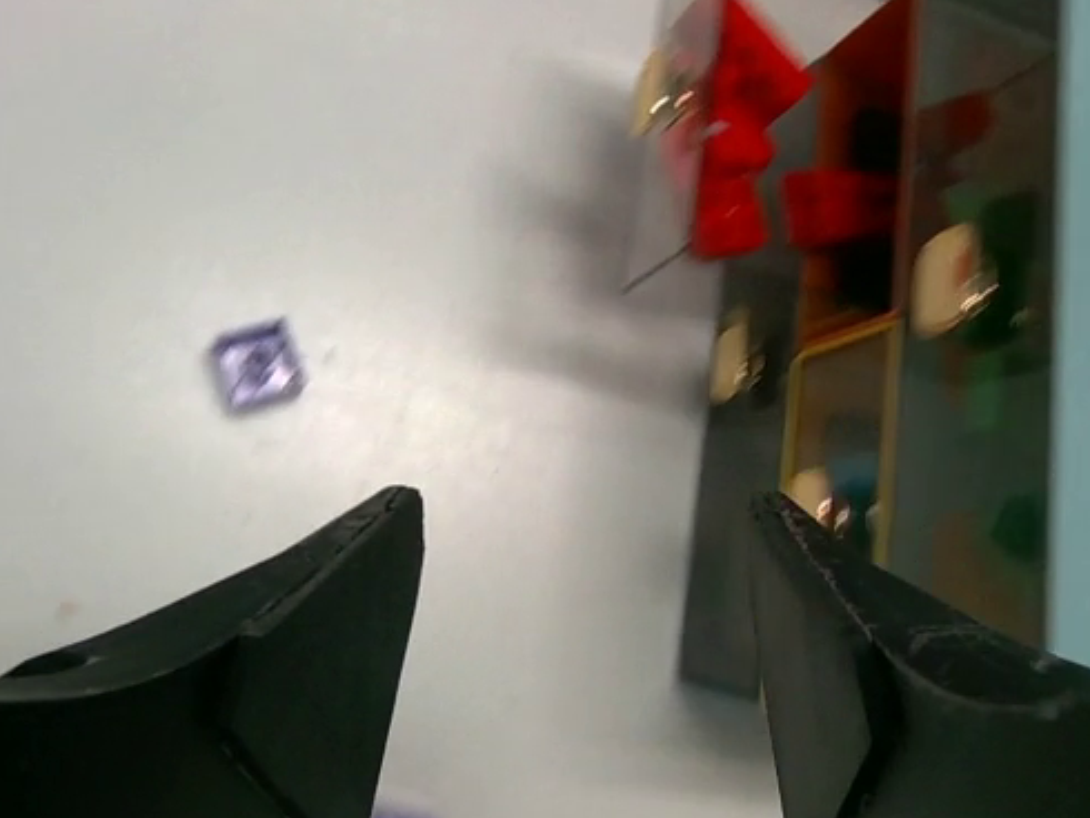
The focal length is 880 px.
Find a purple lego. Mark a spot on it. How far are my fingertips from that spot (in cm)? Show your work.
Where the fingertips would meet: pixel (581, 509), depth ≈ 14.9 cm
Purple lego: pixel (256, 358), depth ≈ 39.9 cm
Ahead = object depth − fingertip depth = 39.9 − 14.9 = 25.0 cm
Right of the fingertips ≈ -15.8 cm
Down from the fingertips ≈ -4.1 cm
Distance = √(ahead² + right² + down²) = √(25.0² + (-15.8)² + (-4.1)²) = 29.9 cm
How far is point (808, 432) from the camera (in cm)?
39.9
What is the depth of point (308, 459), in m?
0.405
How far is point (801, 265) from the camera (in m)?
0.433
